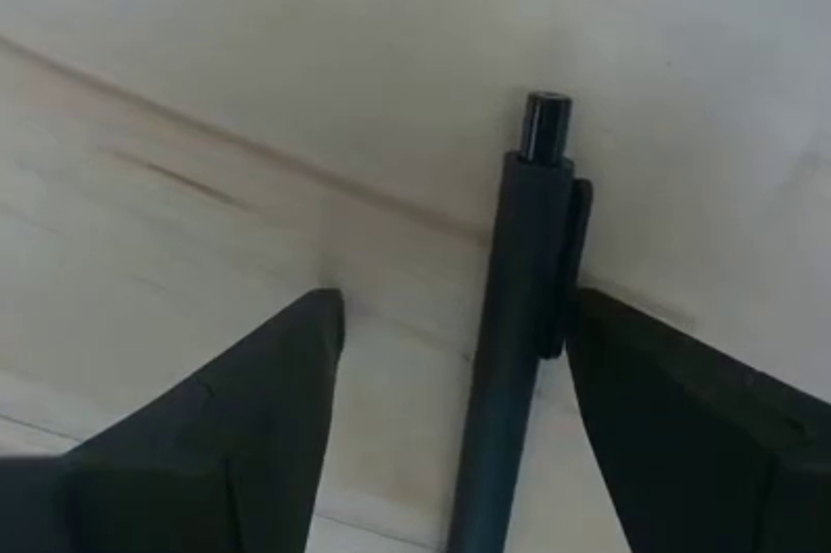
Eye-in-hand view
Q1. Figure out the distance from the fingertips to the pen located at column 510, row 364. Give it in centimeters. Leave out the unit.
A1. 1.4

